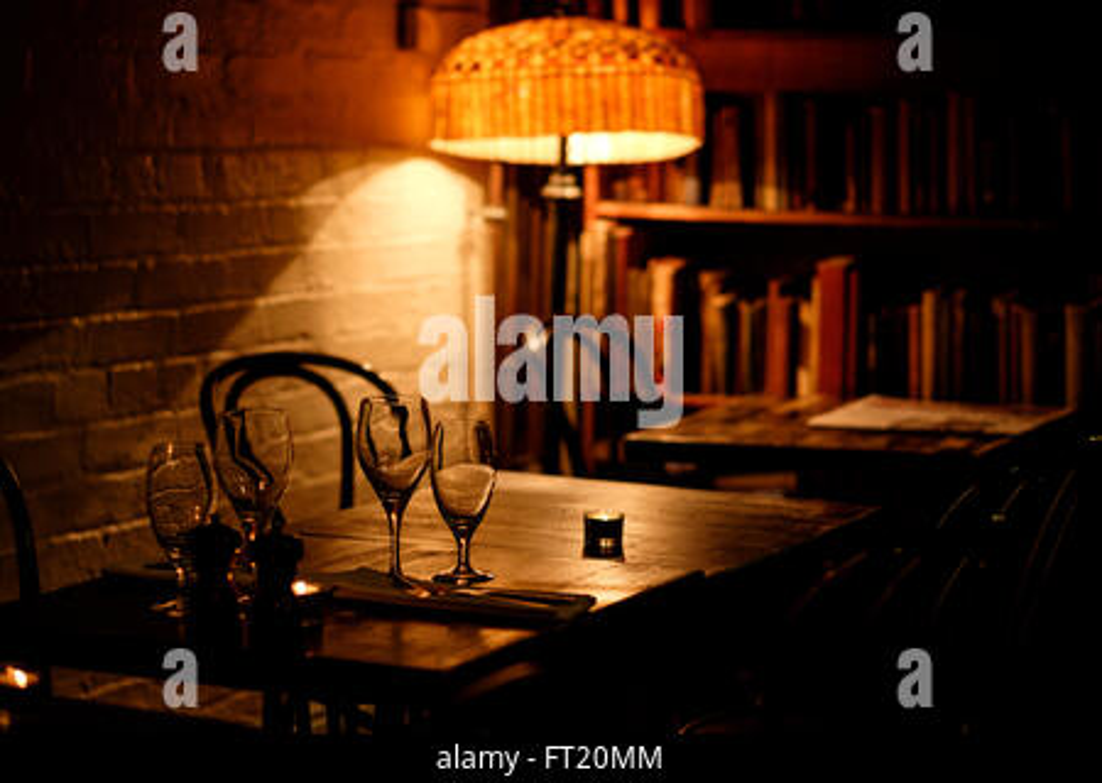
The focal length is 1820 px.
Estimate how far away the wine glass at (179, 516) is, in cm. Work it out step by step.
Edge pixels: (181, 441), (181, 611)
Real size ≈ 18.3 cm
Size in the image = 611 - 441 = 170 px
Depth = focal length * real size / size in the image = 1820 * 18.3 / 170 = 195.9 cm
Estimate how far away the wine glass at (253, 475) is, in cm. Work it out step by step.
Edge pixels: (241, 408), (255, 541)
Real size ≈ 14.8 cm
Size in the image = sqrt((255 - 241)^2 + (541 - 408)^2) = 134 px
Depth = focal length * real size / size in the image = 1820 * 14.8 / 134 = 201.0 cm
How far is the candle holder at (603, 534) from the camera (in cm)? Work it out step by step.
Edge pixels: (603, 510), (603, 559)
Real size ≈ 5.9 cm
Size in the image = 559 - 510 = 49 px
Depth = focal length * real size / size in the image = 1820 * 5.9 / 49 = 219.1 cm
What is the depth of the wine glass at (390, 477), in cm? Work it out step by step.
Edge pixels: (396, 394), (396, 585)
Real size ≈ 21.3 cm
Size in the image = 585 - 394 = 191 px
Depth = focal length * real size / size in the image = 1820 * 21.3 / 191 = 203.0 cm
